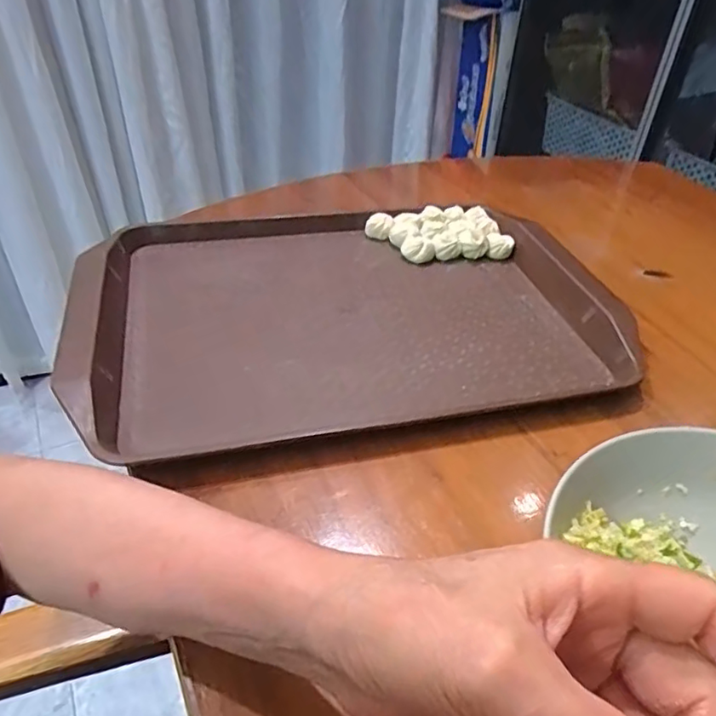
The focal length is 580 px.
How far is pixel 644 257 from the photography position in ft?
1.963

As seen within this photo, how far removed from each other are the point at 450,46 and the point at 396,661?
1848 millimetres

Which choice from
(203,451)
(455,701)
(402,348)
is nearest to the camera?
(455,701)

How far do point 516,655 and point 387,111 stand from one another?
6.140 feet

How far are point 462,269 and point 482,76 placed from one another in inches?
49.41

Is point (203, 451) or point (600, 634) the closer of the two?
point (600, 634)

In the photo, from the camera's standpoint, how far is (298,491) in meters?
0.356

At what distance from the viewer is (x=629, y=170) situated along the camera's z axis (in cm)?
78.1

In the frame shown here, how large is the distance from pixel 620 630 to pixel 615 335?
311 millimetres

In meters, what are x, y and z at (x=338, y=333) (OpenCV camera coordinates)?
(-0.015, -0.019, 0.462)

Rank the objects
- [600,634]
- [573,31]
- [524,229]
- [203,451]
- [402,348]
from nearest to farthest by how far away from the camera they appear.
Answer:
1. [600,634]
2. [203,451]
3. [402,348]
4. [524,229]
5. [573,31]

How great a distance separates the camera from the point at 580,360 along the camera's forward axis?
45.1 centimetres

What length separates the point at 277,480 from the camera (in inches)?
13.91

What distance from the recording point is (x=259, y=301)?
49.0cm

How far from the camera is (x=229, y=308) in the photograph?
48.1 cm

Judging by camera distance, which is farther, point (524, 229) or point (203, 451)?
point (524, 229)

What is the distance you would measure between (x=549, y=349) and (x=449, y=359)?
0.086 metres

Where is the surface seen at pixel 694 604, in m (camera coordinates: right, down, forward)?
(0.103, 0.075, 0.172)

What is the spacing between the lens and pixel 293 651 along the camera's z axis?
0.199 meters

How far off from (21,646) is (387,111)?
5.695 ft

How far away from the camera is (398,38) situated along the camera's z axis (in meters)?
1.724

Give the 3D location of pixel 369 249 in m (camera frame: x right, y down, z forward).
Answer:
(0.012, -0.107, 0.581)

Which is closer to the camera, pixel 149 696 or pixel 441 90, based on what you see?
pixel 149 696
